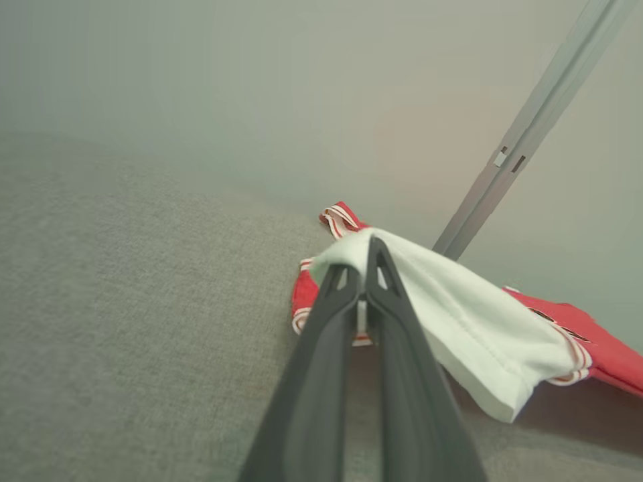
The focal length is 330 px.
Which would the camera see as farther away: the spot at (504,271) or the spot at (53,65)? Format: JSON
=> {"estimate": "spot at (504,271)"}
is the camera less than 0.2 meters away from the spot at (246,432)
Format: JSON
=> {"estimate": true}
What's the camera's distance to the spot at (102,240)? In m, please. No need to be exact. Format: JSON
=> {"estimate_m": 0.21}
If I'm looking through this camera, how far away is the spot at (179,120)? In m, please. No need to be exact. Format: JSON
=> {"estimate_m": 0.56}
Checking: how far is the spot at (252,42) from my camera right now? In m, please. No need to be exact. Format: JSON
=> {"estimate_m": 0.48}
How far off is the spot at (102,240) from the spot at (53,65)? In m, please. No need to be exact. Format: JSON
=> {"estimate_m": 0.51}
